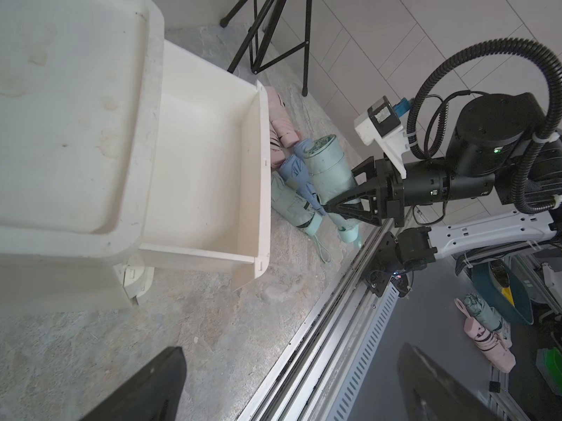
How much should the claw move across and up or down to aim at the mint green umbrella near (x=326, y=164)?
Right by 48 millimetres, then up by 3 millimetres.
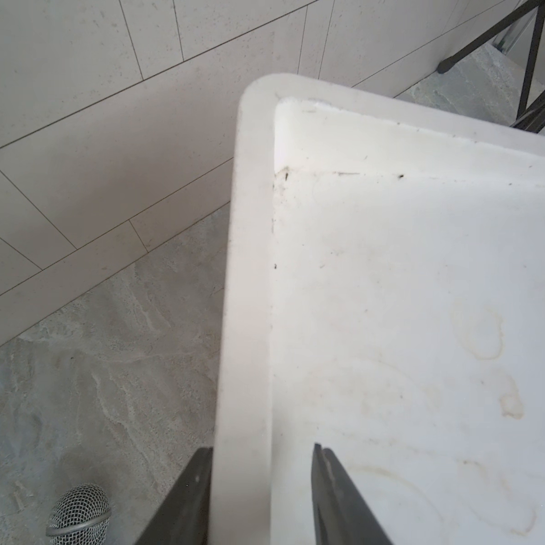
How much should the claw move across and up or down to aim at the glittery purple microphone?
Left by 157 millimetres, then down by 188 millimetres.
